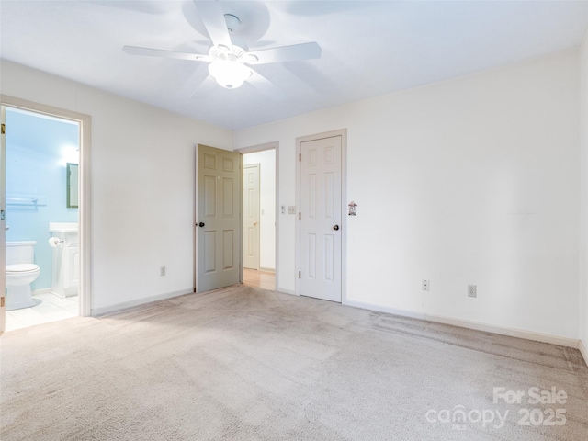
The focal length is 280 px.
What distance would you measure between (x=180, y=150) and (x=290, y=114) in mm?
1588

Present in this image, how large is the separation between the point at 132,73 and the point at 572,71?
3.86m

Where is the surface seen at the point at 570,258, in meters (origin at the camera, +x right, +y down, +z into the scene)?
(2.28, 0.31, 2.33)

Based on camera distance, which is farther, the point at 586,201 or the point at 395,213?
the point at 395,213

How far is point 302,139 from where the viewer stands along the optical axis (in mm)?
3840

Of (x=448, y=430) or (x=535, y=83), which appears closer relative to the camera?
(x=448, y=430)

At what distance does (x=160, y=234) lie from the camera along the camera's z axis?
3.64 m

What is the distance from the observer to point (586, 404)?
161cm

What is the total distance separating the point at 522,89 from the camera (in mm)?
2504

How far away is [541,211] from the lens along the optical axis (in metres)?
2.42

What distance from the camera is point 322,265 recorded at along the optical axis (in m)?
3.71

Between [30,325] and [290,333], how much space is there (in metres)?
2.58

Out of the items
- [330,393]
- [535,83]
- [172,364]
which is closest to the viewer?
[330,393]

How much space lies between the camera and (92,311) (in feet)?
9.91

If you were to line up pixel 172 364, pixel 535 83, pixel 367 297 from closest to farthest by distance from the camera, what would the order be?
pixel 172 364 < pixel 535 83 < pixel 367 297

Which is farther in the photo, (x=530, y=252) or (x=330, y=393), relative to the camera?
(x=530, y=252)

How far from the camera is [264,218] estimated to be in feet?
19.4

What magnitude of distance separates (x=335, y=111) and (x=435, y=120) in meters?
1.19

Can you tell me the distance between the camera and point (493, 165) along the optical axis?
8.60 ft

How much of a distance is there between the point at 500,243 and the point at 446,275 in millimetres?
555

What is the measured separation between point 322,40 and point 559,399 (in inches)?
112

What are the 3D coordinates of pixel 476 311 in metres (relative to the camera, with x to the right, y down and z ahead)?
(1.75, 0.88, 2.71)

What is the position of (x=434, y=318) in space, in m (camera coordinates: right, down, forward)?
(1.44, 1.01, 2.90)
